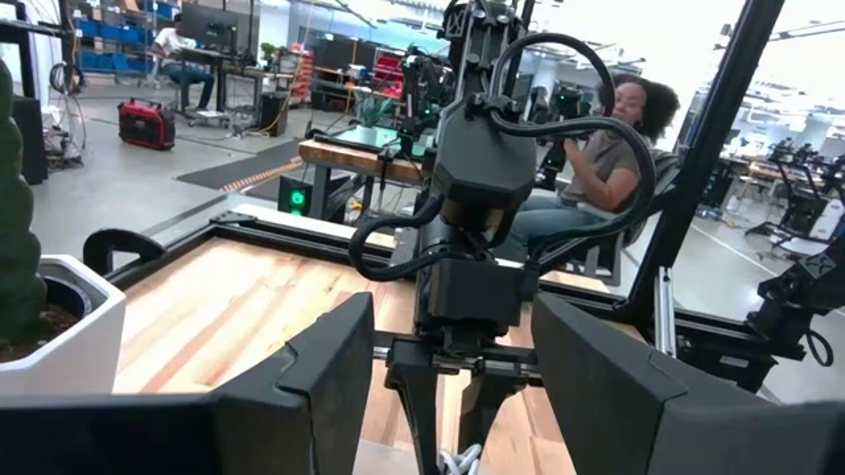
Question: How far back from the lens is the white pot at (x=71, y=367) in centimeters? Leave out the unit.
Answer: 24.8

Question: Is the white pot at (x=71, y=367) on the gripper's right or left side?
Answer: left

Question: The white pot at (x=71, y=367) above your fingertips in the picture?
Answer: no

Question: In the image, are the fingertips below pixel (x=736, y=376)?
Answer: no

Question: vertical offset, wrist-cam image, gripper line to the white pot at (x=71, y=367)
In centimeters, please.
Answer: 9.9 down

